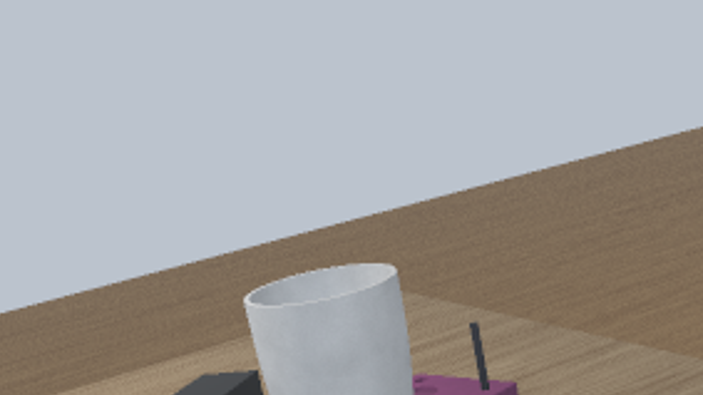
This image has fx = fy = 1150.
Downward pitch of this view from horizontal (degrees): 7
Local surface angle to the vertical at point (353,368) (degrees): 3
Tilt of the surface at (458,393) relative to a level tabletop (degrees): 0
